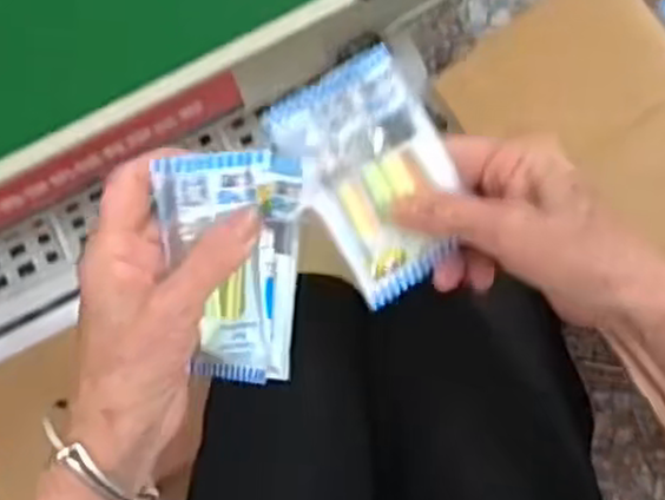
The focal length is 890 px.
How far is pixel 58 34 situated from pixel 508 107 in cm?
42.1

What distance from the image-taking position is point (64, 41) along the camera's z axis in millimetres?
769

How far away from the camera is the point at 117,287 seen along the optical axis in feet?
1.249

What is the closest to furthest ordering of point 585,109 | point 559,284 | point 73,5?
point 559,284 → point 585,109 → point 73,5

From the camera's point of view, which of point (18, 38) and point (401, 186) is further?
point (18, 38)

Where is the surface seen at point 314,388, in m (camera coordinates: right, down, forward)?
(-0.011, 0.080, 0.513)

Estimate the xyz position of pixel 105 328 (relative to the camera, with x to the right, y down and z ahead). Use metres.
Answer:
(-0.095, 0.033, 0.374)

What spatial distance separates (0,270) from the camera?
662 millimetres

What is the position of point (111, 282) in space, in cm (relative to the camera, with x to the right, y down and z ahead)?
(-9.4, 1.4, 38.0)

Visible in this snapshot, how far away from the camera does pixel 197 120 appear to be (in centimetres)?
55.7

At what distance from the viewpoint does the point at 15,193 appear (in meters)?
0.547

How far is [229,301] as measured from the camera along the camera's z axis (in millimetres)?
407

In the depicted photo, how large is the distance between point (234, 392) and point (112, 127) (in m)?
0.175

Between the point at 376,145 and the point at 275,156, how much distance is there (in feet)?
0.149

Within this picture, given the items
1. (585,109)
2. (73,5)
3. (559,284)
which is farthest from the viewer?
(73,5)

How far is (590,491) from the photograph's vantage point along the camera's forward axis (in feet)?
1.693

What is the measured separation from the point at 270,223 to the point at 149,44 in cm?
43.6

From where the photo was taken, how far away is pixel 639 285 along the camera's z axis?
363mm

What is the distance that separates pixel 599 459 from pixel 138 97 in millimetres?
590

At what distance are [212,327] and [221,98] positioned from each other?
196 mm

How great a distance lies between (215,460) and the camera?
53.4cm

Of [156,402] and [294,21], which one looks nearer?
[156,402]

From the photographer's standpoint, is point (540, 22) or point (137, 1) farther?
point (137, 1)
